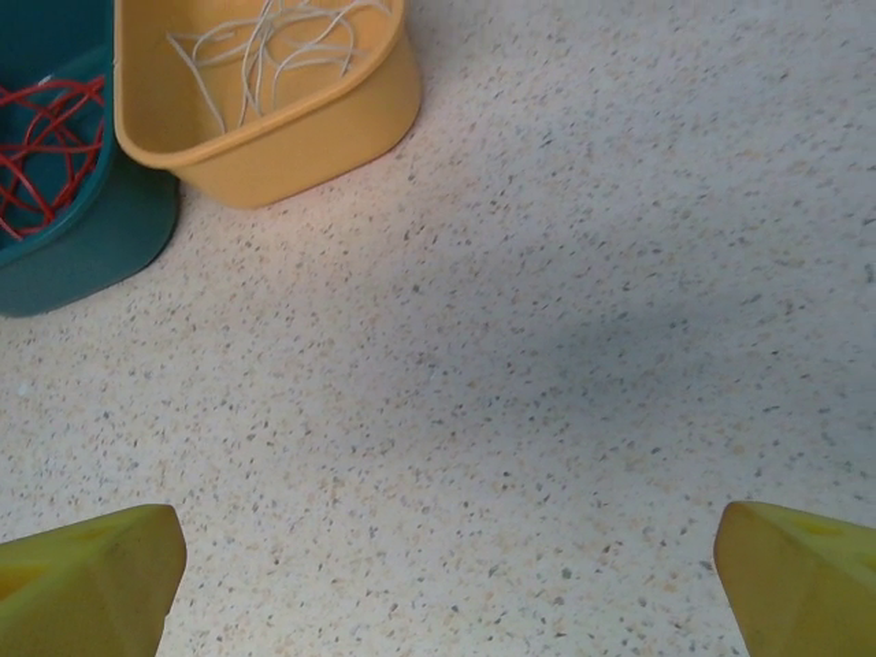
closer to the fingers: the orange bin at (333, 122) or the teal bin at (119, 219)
orange bin
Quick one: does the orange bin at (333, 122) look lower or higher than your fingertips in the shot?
higher
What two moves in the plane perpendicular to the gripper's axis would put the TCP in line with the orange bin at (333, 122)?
left 54 mm, then up 50 mm
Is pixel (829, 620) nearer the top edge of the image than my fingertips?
no
